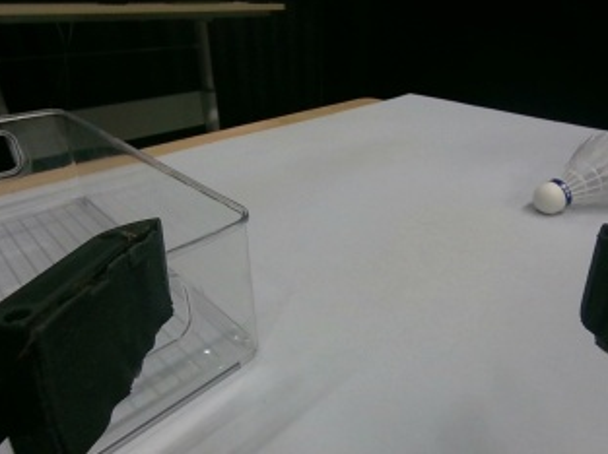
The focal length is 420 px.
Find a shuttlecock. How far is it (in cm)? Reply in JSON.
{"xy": [593, 173], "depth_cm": 34.9}
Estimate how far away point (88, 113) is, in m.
1.393
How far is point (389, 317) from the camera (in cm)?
24.0
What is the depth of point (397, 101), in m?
0.695
